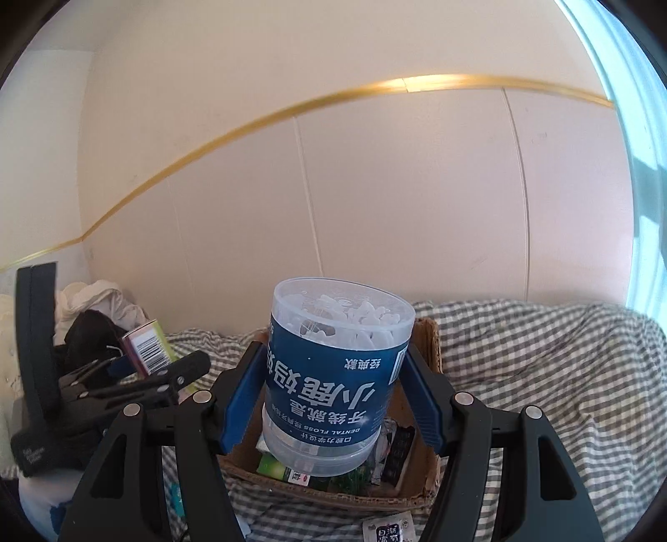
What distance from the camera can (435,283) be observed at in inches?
17.28

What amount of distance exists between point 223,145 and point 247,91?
5.24 inches

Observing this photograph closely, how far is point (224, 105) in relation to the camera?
44.5 cm

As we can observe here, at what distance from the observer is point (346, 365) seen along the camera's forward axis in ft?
0.277

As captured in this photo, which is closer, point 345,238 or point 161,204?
point 345,238

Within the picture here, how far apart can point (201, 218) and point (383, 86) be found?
1.598ft

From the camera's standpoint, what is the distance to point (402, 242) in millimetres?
435

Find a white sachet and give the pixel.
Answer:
[388, 529]

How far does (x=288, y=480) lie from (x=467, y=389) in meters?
0.286

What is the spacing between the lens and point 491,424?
0.060 m

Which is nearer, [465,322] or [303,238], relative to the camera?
[465,322]

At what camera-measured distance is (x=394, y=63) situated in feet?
1.085

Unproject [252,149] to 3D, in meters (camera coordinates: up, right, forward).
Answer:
(0.264, -0.165, 0.458)

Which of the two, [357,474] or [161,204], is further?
[161,204]

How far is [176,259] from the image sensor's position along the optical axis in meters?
0.616

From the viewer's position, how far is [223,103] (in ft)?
1.457

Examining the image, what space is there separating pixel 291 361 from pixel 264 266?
46.6 centimetres

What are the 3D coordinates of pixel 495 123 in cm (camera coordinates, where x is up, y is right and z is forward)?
(26.8, 27.8, 31.5)

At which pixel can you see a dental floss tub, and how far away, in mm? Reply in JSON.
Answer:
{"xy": [333, 383], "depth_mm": 86}
